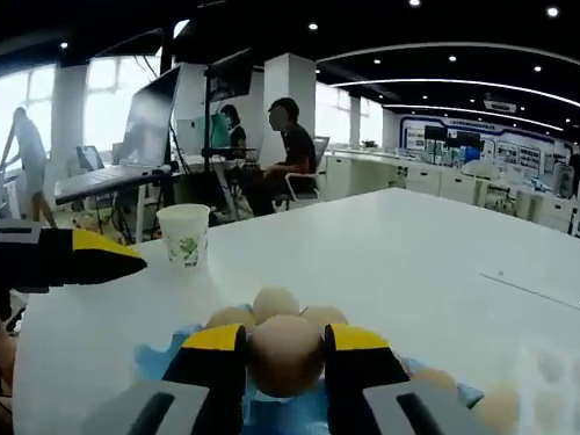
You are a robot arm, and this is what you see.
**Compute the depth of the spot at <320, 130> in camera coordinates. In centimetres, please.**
568

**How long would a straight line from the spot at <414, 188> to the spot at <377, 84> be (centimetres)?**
421

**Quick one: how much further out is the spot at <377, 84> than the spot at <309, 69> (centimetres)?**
114

